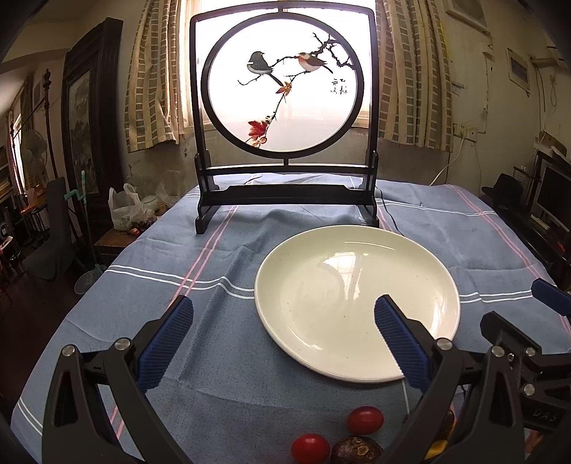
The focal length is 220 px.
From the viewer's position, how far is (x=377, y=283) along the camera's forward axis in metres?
0.276

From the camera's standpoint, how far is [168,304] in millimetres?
250

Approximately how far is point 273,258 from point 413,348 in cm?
23.6

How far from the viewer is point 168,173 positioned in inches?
46.03

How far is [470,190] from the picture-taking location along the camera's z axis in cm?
95.9

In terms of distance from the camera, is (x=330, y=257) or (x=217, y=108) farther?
(x=217, y=108)

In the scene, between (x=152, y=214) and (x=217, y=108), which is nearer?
(x=217, y=108)

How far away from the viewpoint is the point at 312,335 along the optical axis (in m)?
0.214

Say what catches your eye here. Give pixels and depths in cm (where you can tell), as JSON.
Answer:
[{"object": "tall black-framed round bird screen", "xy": [286, 117], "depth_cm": 36.9}, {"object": "dark brown wrinkled fruit", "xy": [356, 456]}, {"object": "empty white plate", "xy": [359, 302], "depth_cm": 25.1}]

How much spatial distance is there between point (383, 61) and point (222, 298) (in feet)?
3.450

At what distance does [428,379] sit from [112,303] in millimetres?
353

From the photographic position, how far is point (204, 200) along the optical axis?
0.430 meters

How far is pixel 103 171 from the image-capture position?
0.988m

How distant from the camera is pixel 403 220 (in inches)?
17.16

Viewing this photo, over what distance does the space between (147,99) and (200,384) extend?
1.196m

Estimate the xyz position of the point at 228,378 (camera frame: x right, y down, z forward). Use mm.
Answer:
(-54, 139, 173)

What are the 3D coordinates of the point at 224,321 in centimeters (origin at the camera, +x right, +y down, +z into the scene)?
(-6.9, 10.2, 23.3)

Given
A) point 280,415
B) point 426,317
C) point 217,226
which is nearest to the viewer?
point 280,415
